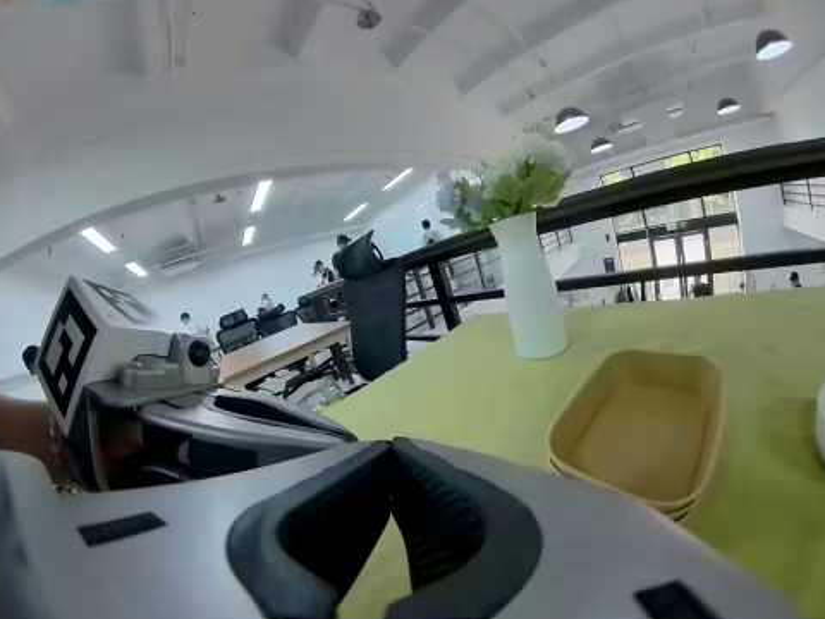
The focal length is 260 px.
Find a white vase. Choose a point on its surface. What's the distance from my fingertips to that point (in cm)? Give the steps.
Where the fingertips would meet: at (378, 431), depth ≈ 10.7 cm
White vase: at (538, 329), depth ≈ 38.4 cm
Forward = object depth - fingertip depth = 38.4 - 10.7 = 27.7 cm
Right of the fingertips ≈ 23.9 cm
Down from the fingertips ≈ -2.1 cm
Distance = √(forward² + right² + down²) = √(27.7² + 23.9² + (-2.1)²) = 36.6 cm
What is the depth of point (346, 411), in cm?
44.5
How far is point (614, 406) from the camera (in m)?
0.21
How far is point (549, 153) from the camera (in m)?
0.28
